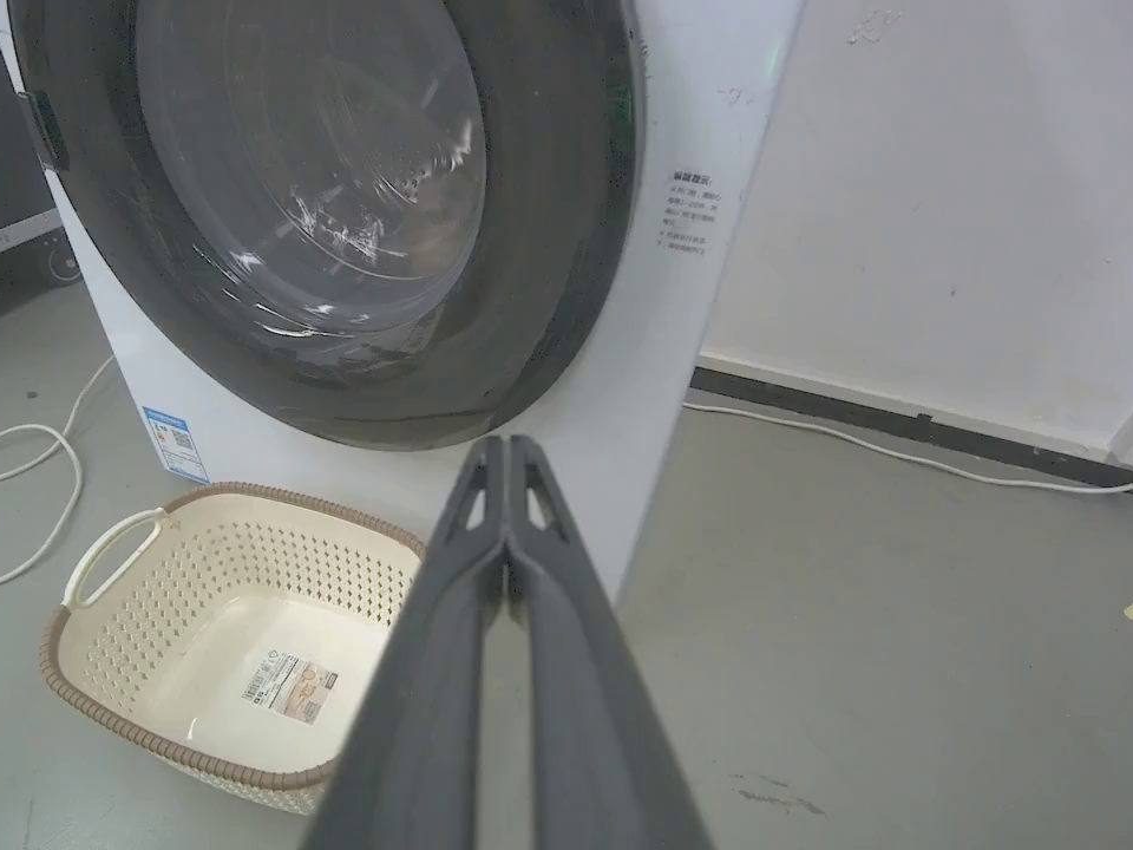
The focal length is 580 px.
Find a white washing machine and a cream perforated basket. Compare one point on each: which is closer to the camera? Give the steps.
White washing machine: pixel (403, 193), depth ≈ 45.4 cm
Cream perforated basket: pixel (214, 653), depth ≈ 61.0 cm
Comparison: 45.4 < 61.0
Closer: white washing machine
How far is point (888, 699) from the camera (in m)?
0.604
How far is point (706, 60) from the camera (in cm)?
30.0
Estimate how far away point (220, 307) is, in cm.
51.5
